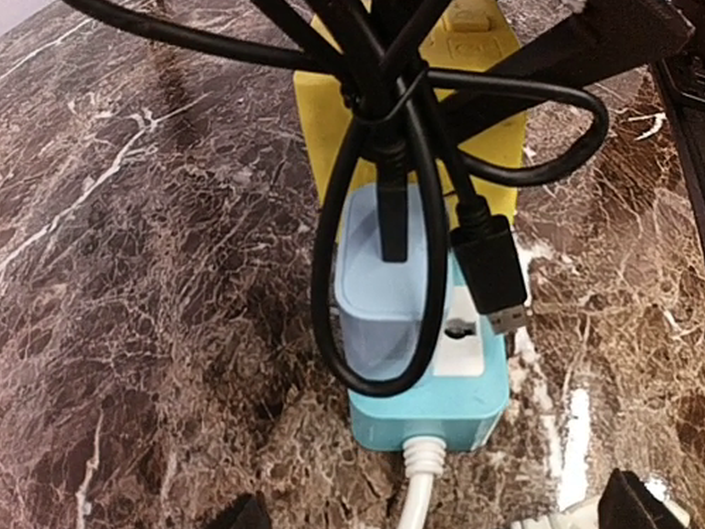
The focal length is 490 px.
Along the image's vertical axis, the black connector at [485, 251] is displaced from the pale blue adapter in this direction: up.
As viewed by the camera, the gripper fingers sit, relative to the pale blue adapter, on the left.
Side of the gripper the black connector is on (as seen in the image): right
